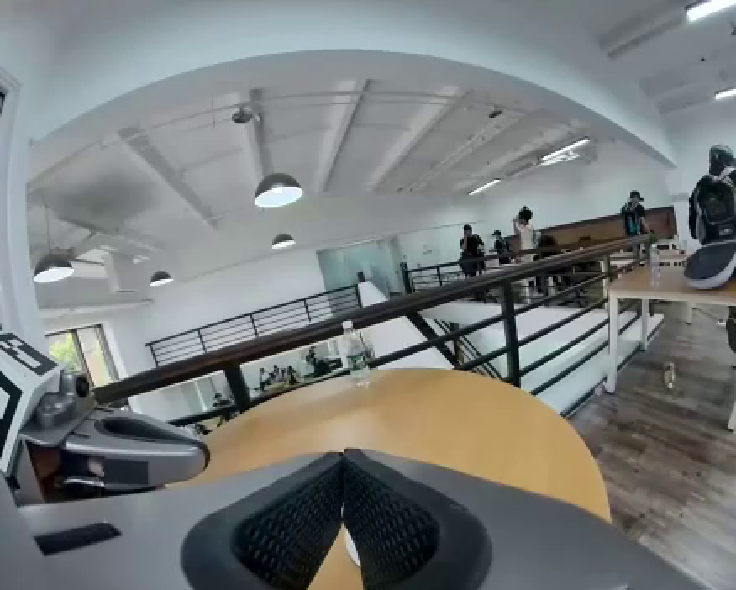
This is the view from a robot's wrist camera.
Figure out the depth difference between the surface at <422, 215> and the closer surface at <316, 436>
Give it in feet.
22.4 feet
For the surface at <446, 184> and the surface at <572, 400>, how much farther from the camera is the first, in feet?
18.9 feet
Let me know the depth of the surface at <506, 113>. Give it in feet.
12.8 feet
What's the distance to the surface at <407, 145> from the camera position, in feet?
16.0 feet
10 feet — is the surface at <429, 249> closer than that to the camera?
No
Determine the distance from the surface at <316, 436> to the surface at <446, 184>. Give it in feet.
25.8 feet
